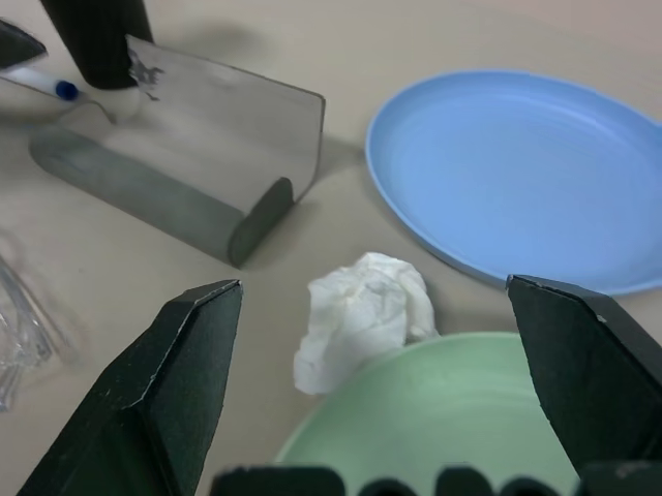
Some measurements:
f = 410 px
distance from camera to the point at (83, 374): 18.0 cm
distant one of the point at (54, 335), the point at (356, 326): The point at (54, 335)
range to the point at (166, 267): 21.5 cm
